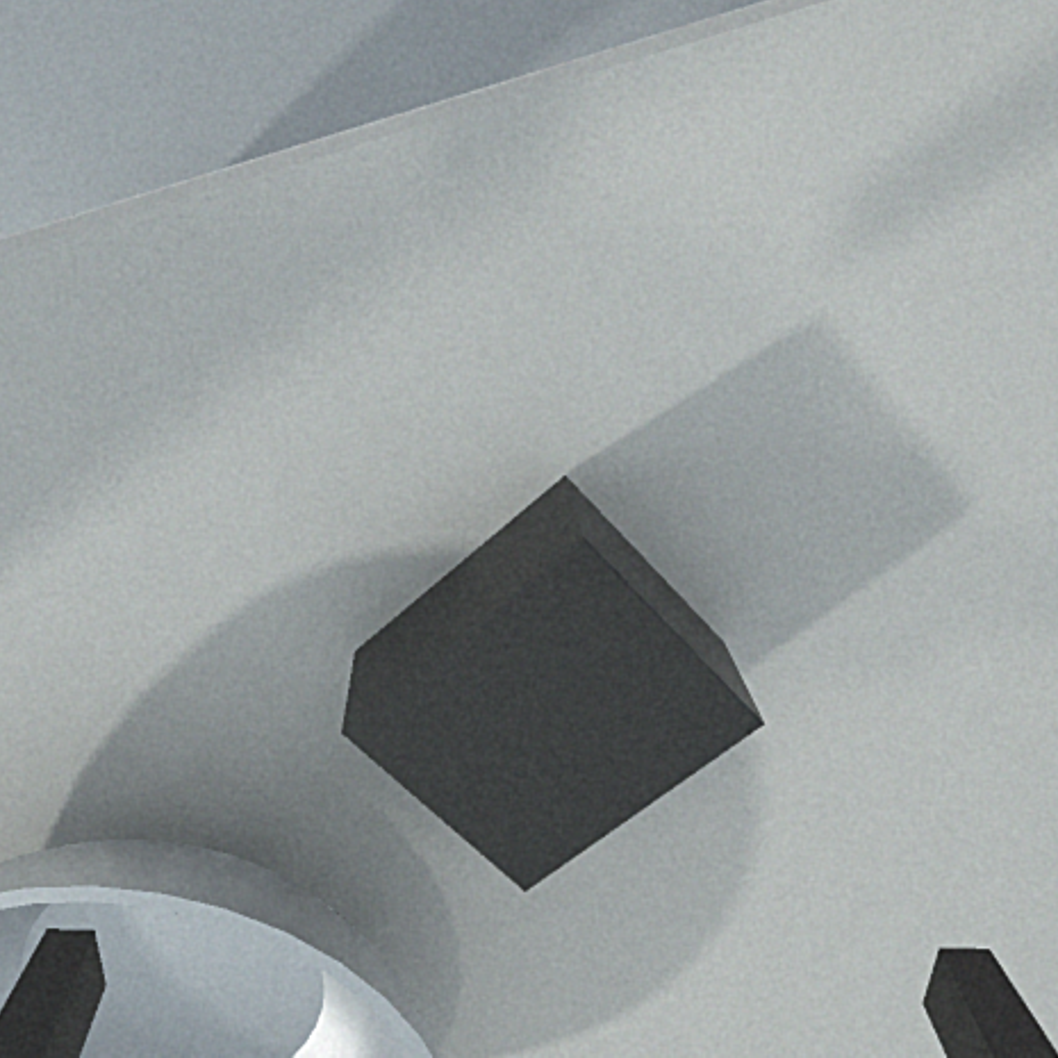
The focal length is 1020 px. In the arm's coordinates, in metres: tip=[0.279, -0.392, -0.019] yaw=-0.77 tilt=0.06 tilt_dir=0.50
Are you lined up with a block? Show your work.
Block: pixel (547, 690)
Going straight down, the gripper lands at: (494, 733)
Gap right in the picture ≈ 0.008 m
Gap up in the picture ≈ 0.008 m
Picture right, in the arm's axes = (cos(yaw), sin(yaw)) = (cos(-0.77), sin(-0.77)) = (0.718, -0.696)
Picture up, in the arm's axes = (-sin(yaw), cos(yaw)) = (0.696, 0.718)
Move = gap right · picture right + gap up · picture up = 0.008 · (0.718, -0.696) + 0.008 · (0.696, 0.718) = (0.011, 0.000) m
New position = tip + move = (0.279, -0.392) + (0.011, 0.000) = (0.290, -0.392) m
Distance to move = √(0.011² + 0.000²) = 0.011 m
Lined up (within 0.02 m)? 0.011 < 0.02, so yes
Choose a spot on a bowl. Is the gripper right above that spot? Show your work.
Bowl: pixel (144, 954)
Going straight down, the gripper lands at: (494, 733)
Gap right in the picture ≈ -0.066 m
Gap up in the picture ≈ -0.067 m
Picture right, in the arm's axes = (cos(yaw), sin(yaw)) = (cos(-0.77), sin(-0.77)) = (0.718, -0.696)
Picture up, in the arm's axes = (-sin(yaw), cos(yaw)) = (0.696, 0.718)
Move = gap right · picture right + gap up · picture up = -0.066 · (0.718, -0.696) + (-0.067) · (0.696, 0.718) = (-0.094, -0.002) m
New position = tip + move = (0.279, -0.392) + (-0.094, -0.002) = (0.185, -0.394) m
Distance to move = √((-0.094)² + (-0.002)²) = 0.094 m
Lined up (within 0.02 m)? 0.094 ≥ 0.02, so no
